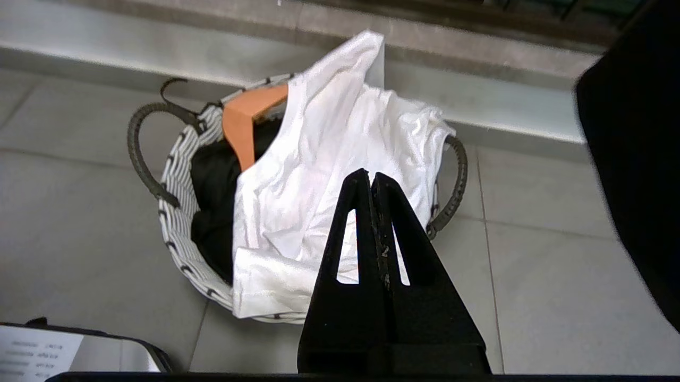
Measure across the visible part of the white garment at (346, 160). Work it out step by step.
Actual size ~ 31.1 cm
Edge pixels: (233, 243), (425, 104)
Size in the image = sqrt((425 - 233)**2 + (243 - 104)**2) = 237 px
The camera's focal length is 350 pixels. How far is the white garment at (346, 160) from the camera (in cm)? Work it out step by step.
Distance = focal length * actual size / size in the image = 350 * 31.1 / 237 = 45.9 cm
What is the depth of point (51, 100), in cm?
85.3
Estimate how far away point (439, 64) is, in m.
0.718
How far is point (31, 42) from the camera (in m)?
0.816
